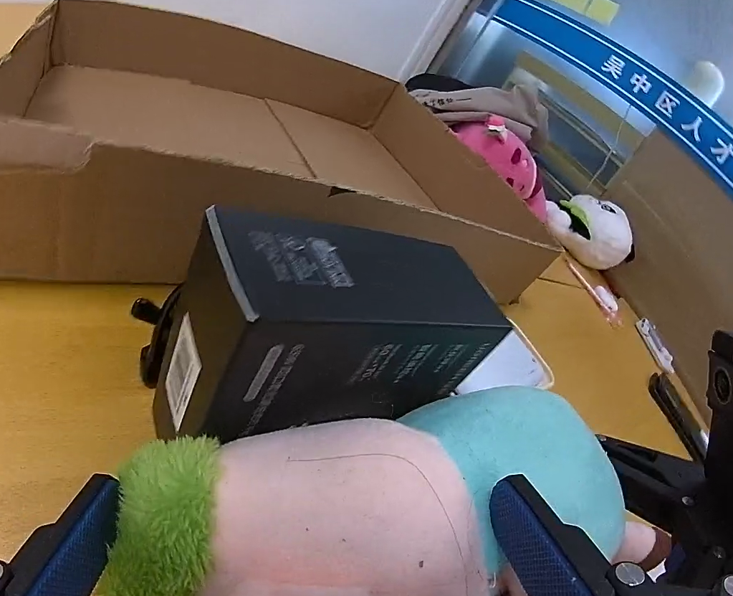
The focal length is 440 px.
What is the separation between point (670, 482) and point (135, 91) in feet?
1.70

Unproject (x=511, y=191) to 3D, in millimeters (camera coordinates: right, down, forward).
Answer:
(148, -110, 424)

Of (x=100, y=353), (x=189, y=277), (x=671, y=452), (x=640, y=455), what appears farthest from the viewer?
(x=671, y=452)

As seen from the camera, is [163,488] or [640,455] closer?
[163,488]

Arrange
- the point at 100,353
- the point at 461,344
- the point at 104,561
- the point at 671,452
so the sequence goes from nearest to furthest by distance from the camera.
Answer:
the point at 104,561, the point at 461,344, the point at 100,353, the point at 671,452

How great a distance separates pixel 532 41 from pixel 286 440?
119.9 cm

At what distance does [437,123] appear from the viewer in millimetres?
507

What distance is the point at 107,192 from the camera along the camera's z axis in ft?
0.50

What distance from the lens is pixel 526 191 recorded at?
0.66 metres

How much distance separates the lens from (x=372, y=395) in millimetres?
136

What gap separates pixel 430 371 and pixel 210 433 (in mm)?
72

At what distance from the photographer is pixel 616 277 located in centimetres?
83.2

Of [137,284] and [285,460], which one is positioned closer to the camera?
[285,460]

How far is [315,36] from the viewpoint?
94.7 centimetres

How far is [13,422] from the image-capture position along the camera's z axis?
0.12 metres

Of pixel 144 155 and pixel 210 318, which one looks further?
pixel 144 155

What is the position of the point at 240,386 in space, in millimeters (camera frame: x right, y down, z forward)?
(-30, 21, 102)

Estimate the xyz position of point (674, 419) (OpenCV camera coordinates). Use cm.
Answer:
(44.4, 15.1, 49.5)

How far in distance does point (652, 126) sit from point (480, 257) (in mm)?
770

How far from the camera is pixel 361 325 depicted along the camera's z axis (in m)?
0.11

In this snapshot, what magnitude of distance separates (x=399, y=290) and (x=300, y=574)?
0.08 m

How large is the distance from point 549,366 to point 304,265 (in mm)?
339

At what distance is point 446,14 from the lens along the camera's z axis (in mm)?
1024
